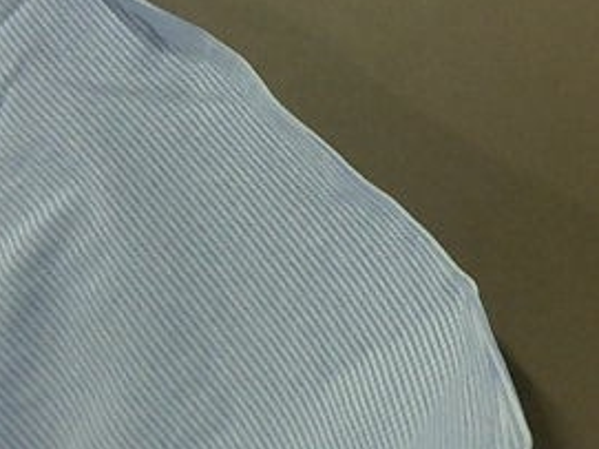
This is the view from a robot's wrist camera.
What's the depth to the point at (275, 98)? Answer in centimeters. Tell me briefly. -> Close to 35.0 cm.
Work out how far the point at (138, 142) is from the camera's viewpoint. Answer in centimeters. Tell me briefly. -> Depth: 35.6 cm.
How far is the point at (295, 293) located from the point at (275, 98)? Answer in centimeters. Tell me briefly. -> ~6.7 cm
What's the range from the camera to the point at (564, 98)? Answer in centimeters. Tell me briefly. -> 32.3 cm, roughly.
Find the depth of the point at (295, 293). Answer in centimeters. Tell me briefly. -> I'd say 33.6 cm.
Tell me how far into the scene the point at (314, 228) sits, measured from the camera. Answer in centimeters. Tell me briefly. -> Estimated at 33.5 cm.
